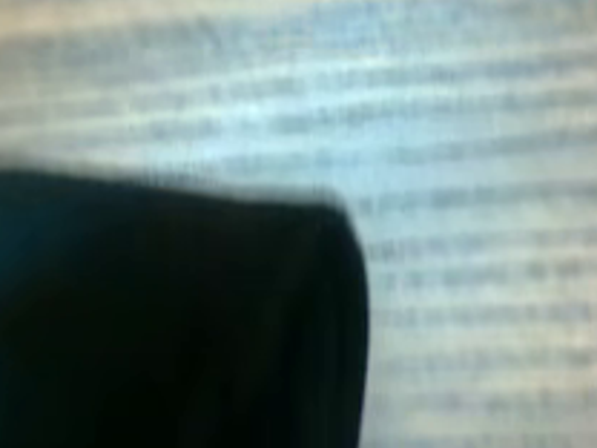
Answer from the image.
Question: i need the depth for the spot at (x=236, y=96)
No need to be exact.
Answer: About 20 cm.

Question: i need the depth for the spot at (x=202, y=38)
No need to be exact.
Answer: About 20 cm.

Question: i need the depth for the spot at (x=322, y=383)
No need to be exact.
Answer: About 19 cm.

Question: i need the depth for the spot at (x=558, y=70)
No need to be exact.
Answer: About 20 cm.

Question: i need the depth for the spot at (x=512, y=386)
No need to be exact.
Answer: About 20 cm.

